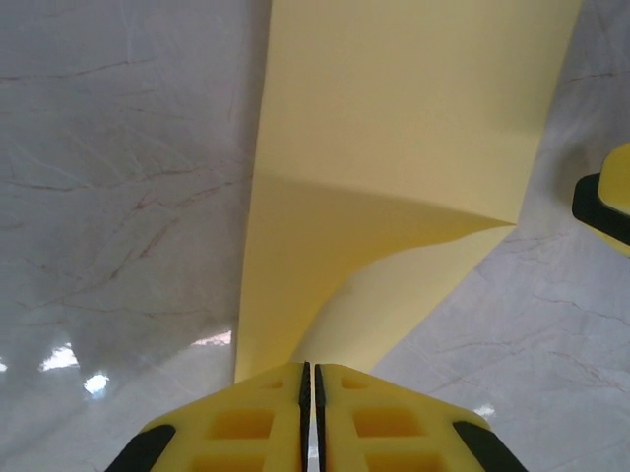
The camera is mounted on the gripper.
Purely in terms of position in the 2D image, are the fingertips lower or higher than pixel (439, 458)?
higher

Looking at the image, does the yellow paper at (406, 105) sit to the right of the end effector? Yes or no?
yes

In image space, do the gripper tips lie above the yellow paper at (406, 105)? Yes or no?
no

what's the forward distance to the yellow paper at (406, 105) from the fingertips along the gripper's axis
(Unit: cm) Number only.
5.3

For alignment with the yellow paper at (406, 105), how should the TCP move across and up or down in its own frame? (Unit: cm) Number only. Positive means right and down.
[2.8, -5.7]

